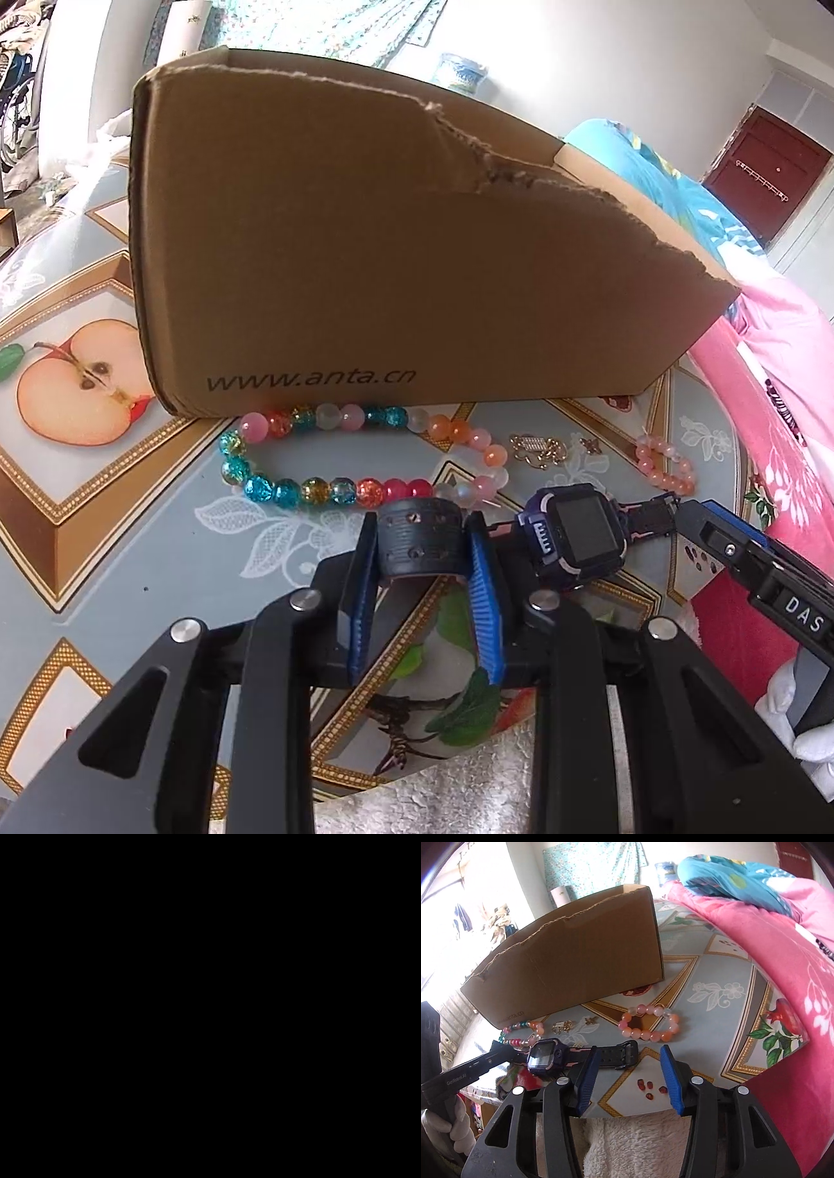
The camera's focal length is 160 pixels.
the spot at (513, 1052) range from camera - 15.5 cm
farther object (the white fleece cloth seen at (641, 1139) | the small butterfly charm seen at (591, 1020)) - The small butterfly charm
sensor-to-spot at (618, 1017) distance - 17.3 cm
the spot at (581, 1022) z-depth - 18.2 cm
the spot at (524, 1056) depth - 15.7 cm
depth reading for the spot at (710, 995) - 14.7 cm
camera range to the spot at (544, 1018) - 20.4 cm
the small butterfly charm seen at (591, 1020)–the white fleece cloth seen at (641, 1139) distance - 13.3 cm
